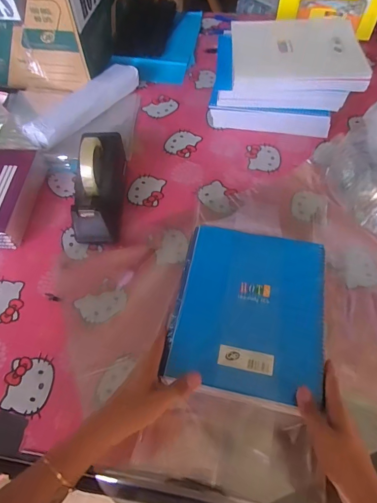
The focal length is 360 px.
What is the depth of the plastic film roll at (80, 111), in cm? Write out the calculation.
Edge pixels: (30, 141), (137, 70)
True size ~ 29.9 cm
Size in pixels = sqrt((137 - 30)**2 + (141 - 70)**2) = 128 px
Depth = focal length * true size / size in pixels = 360 * 29.9 / 128 = 84.1 cm
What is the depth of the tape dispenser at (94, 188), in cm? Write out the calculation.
Edge pixels: (106, 133), (92, 244)
True size ~ 20.7 cm
Size in pixels = sqrt((106 - 92)**2 + (244 - 133)**2) = 112 px
Depth = focal length * true size / size in pixels = 360 * 20.7 / 112 = 66.5 cm
